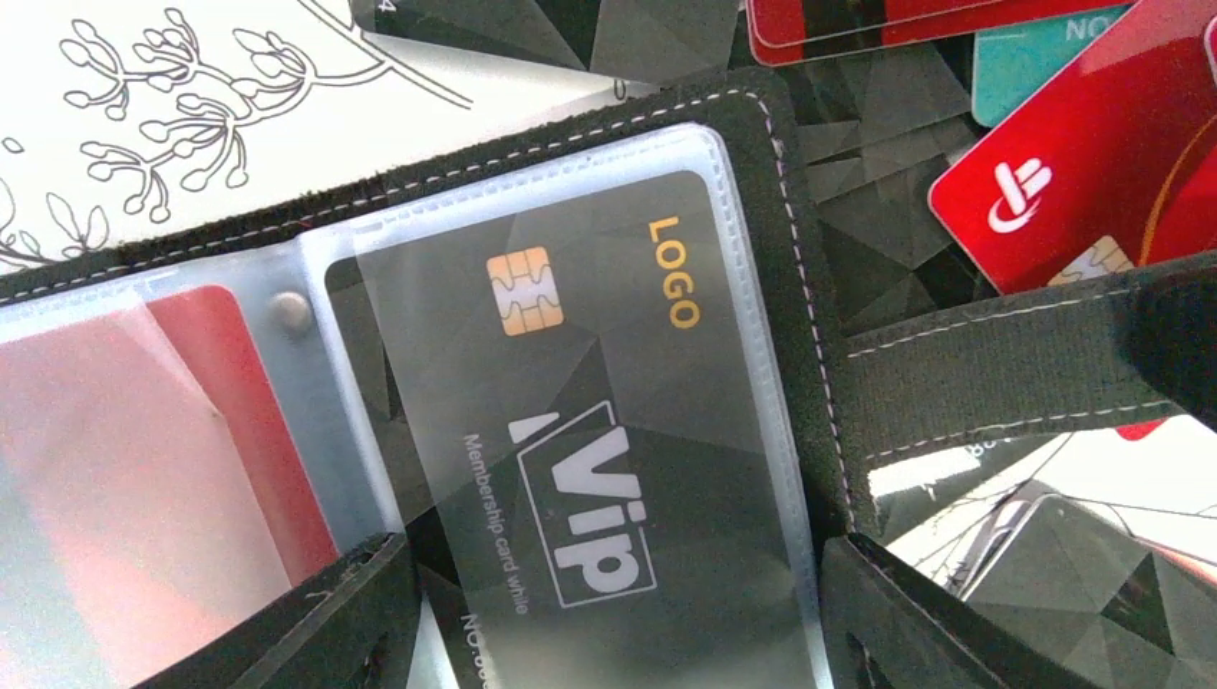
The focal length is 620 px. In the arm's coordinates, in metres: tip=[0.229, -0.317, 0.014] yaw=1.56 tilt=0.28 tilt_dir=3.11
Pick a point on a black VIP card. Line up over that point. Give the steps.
Black VIP card: at (569, 402)
Going straight down, the gripper lands at: (623, 567)
Gap right in the picture ~ -0.007 m
Gap up in the picture ~ 0.028 m
Picture right, in the arm's axes = (cos(yaw), sin(yaw)) = (cos(1.56), sin(1.56)) = (0.011, 1.000)
Picture up, in the arm's axes = (-sin(yaw), cos(yaw)) = (-1.000, 0.011)
Move = gap right * picture right + gap up * picture up = -0.007 * (0.011, 1.000) + 0.028 * (-1.000, 0.011) = (-0.028, -0.007) m
Target = tip + move = (0.229, -0.317) + (-0.028, -0.007) = (0.201, -0.324) m
Distance to move = sqrt((-0.028)**2 + (-0.007)**2) = 0.029 m
Lined up to begin with (within 0.02 m)? 0.029 >= 0.02, so no
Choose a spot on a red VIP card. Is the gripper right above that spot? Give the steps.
Red VIP card: at (1092, 168)
Going straight down, the gripper lands at: (623, 567)
Gap right in the picture ~ 0.068 m
Gap up in the picture ~ 0.060 m
Picture right, in the arm's axes = (cos(yaw), sin(yaw)) = (cos(1.56), sin(1.56)) = (0.011, 1.000)
Picture up, in the arm's axes = (-sin(yaw), cos(yaw)) = (-1.000, 0.011)
Move = gap right * picture right + gap up * picture up = 0.068 * (0.011, 1.000) + 0.060 * (-1.000, 0.011) = (-0.059, 0.069) m
Target = tip + move = (0.229, -0.317) + (-0.059, 0.069) = (0.170, -0.248) m
Distance to move = sqrt((-0.059)**2 + 0.069**2) = 0.091 m
Lined up (within 0.02 m)? 0.091 >= 0.02, so no
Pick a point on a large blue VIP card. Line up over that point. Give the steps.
Large blue VIP card: at (1025, 50)
Going straight down, the gripper lands at: (623, 567)
Gap right in the picture ~ 0.057 m
Gap up in the picture ~ 0.076 m
Picture right, in the arm's axes = (cos(yaw), sin(yaw)) = (cos(1.56), sin(1.56)) = (0.011, 1.000)
Picture up, in the arm's axes = (-sin(yaw), cos(yaw)) = (-1.000, 0.011)
Move = gap right * picture right + gap up * picture up = 0.057 * (0.011, 1.000) + 0.076 * (-1.000, 0.011) = (-0.075, 0.058) m
Target = tip + move = (0.229, -0.317) + (-0.075, 0.058) = (0.154, -0.259) m
Distance to move = sqrt((-0.075)**2 + 0.058**2) = 0.095 m
Lined up to begin with (within 0.02 m)? 0.095 >= 0.02, so no
